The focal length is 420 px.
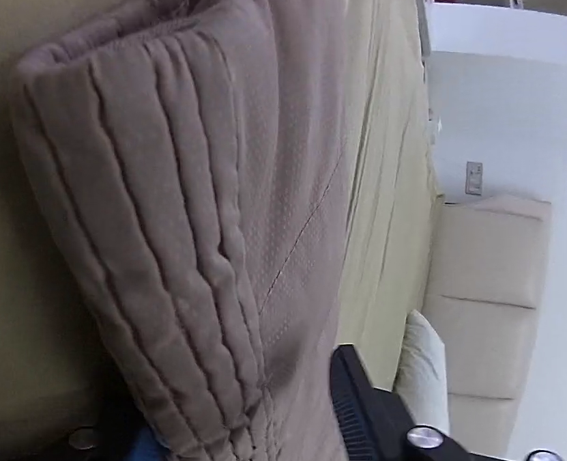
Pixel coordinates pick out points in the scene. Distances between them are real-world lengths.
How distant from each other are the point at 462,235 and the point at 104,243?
2.07m

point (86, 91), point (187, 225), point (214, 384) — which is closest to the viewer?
point (86, 91)

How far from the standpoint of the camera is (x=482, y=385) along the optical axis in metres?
1.78

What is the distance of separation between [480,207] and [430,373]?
40.55 inches

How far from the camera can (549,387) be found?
177.5 centimetres

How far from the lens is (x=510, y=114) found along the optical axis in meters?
2.00

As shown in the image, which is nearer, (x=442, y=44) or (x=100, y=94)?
(x=100, y=94)

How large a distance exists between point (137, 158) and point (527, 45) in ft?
7.38

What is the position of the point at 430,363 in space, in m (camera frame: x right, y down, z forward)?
(0.486, 0.426, 1.272)

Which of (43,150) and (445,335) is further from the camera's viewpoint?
(445,335)

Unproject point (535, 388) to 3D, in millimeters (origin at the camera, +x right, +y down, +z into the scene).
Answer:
(1329, 791, 1800)

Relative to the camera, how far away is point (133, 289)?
6.8 centimetres

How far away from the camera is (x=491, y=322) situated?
181.5cm

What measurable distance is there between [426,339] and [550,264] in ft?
3.50

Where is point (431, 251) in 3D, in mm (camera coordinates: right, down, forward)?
(710, 95, 1938)

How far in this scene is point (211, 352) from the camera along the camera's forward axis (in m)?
0.09

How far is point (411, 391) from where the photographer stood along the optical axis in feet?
3.91

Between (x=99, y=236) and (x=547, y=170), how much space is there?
2.37 meters

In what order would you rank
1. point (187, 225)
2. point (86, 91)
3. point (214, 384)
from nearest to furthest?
point (86, 91)
point (187, 225)
point (214, 384)

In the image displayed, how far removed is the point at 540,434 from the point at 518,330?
632 mm

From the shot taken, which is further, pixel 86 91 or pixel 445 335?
pixel 445 335

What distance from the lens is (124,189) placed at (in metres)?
0.06

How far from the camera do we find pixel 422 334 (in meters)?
1.34
